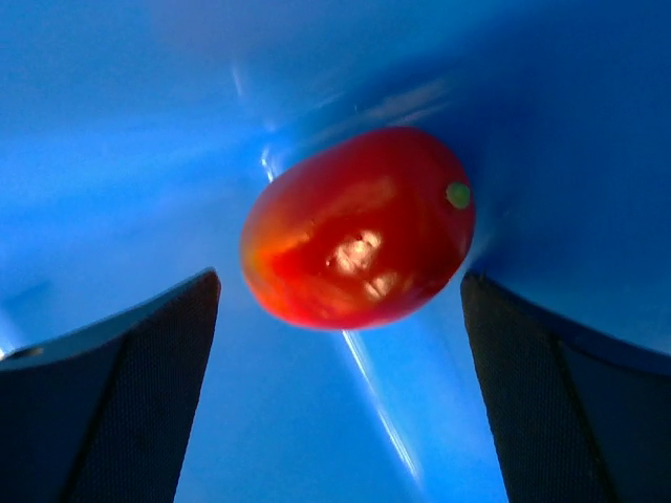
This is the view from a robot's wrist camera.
[request] Quick check: how far is the surface at [427, 25] from the small oval toy tomato near [356, 225]? Give it in inches. Roughly is fine. Tell me briefly. (Use "can't see it" if it's out of view.)
[reply] Estimated: 2 inches.
[request] The surface at [340, 186] or the surface at [314, 391]: which one is farther away from the camera? Tell me briefly.
[reply] The surface at [314, 391] is the farther one.
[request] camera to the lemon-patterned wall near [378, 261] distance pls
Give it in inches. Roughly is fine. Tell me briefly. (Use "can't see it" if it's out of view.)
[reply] can't see it
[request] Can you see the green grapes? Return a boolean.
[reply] False
